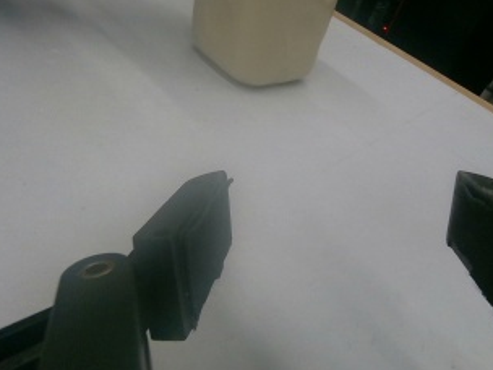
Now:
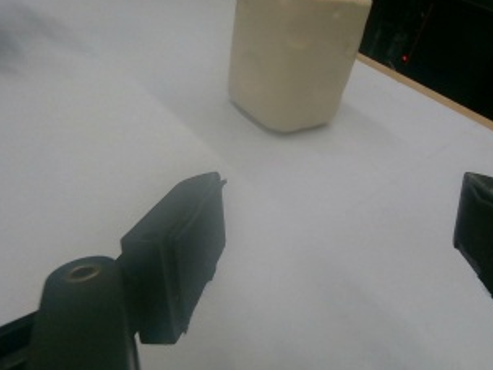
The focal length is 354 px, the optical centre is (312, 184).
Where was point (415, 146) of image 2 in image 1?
[395, 111]
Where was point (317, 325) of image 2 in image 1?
[281, 296]
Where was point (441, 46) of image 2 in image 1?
[423, 16]
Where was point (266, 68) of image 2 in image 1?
[235, 10]
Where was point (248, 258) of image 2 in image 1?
hidden
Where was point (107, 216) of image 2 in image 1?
[37, 168]
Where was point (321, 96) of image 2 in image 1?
[297, 47]
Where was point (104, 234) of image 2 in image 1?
[31, 188]
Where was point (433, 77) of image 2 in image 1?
[413, 48]
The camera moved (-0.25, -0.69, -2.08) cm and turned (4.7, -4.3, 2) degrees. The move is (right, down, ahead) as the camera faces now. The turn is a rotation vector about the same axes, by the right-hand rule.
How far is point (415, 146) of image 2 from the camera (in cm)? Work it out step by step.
In image 1: (395, 111)
Lens distortion: small
Without the rotation = (395, 111) rotated by (-4.7, 4.3, -2) degrees = (420, 136)
Shift in y = 136 − 146 = -10 px
Pixels from centre = 136 − 184 = -48 px
Depth = (focal length × move down − pixels from centre × move ahead) ÷ shift = (354 × (-0.69) − (-48) × (-2.08)) ÷ (-10) = (-244.26 − 99.84) ÷ (-10) = -344.1 ÷ (-10) = 34.4 cm
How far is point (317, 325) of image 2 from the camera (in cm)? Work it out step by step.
In image 1: (281, 296)
Lens distortion: small
Without the rotation = (281, 296) rotated by (-4.7, 4.3, -2) degrees = (312, 329)
Shift in x = 312 − 317 = -5 px, too small to triangulate
Depth ≈ 16.4 cm
